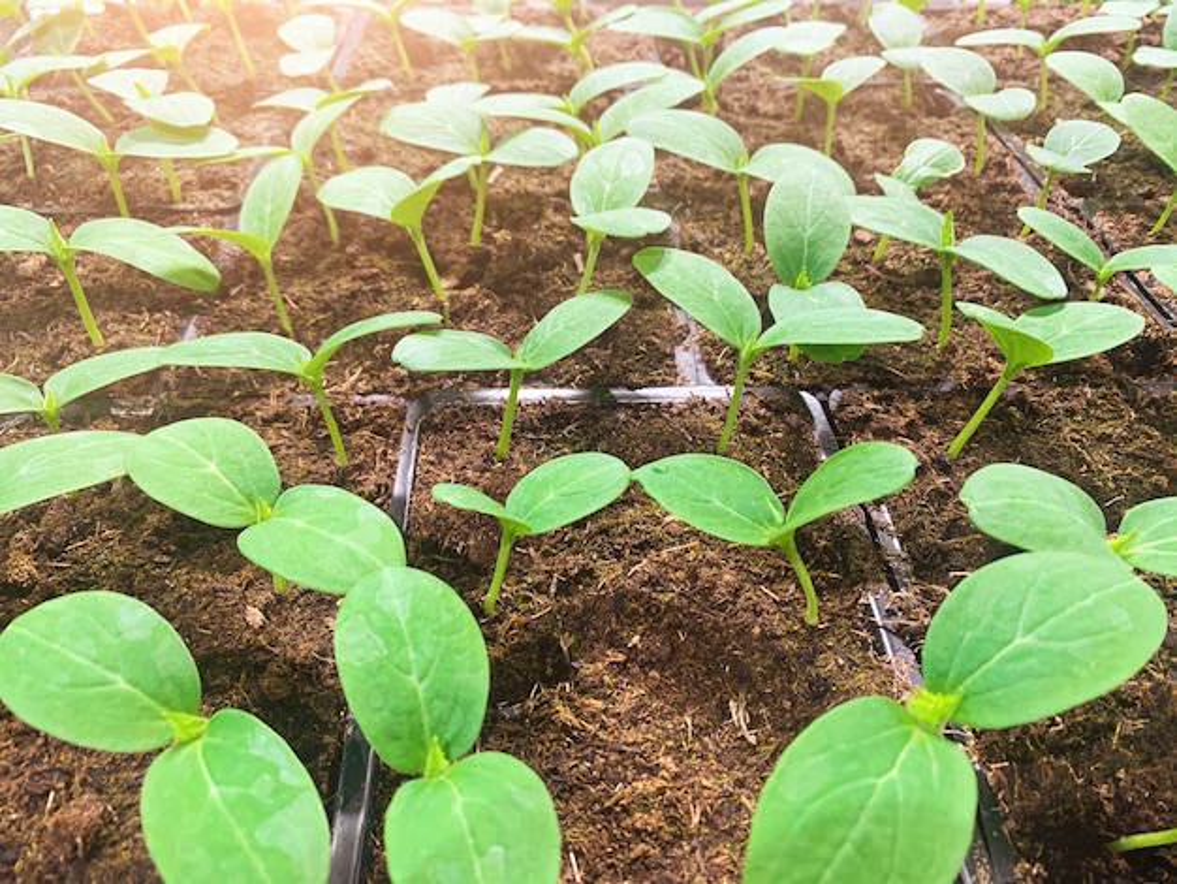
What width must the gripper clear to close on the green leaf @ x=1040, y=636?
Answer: About 28 mm, judging by the image.
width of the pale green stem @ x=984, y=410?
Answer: Best guess: 3 mm.
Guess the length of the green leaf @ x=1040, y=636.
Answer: That's around 43 mm.
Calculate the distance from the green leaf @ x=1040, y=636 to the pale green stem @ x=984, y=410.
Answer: Best guess: 104 mm.
